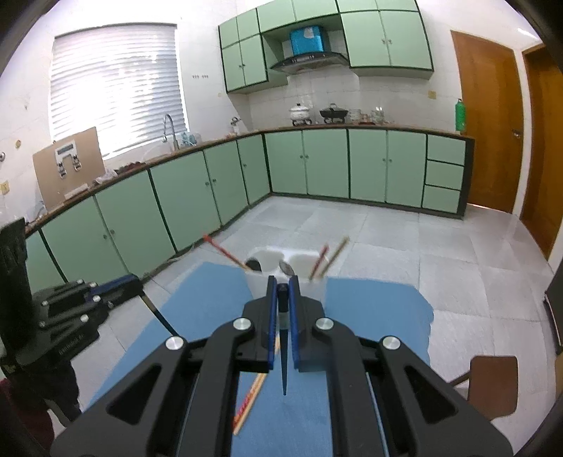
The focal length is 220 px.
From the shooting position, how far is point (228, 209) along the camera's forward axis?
188.8 centimetres

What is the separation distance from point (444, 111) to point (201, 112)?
2.590 m

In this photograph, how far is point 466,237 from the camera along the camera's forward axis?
126.5 centimetres

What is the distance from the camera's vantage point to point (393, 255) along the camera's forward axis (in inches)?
50.59

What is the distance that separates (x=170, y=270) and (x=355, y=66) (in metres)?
2.288

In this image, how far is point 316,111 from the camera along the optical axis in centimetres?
222.3

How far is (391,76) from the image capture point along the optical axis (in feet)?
5.119

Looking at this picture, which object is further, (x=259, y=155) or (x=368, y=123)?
(x=259, y=155)

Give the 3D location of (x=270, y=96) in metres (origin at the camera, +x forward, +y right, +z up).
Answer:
(2.385, -0.156, 1.712)

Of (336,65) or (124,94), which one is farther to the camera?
(336,65)

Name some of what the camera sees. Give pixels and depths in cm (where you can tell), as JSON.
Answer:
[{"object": "spoon", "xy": [287, 269], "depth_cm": 36.0}, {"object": "brown stool", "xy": [493, 383]}]

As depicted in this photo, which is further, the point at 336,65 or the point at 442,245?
the point at 336,65

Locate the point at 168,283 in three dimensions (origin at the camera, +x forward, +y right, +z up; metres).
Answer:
(1.285, -0.781, -0.369)

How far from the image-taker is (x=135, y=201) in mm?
1158

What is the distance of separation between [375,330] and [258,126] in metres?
2.888

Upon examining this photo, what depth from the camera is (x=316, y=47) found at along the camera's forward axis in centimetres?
157.4

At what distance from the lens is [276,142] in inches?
84.31

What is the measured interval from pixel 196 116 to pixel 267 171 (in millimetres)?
1014
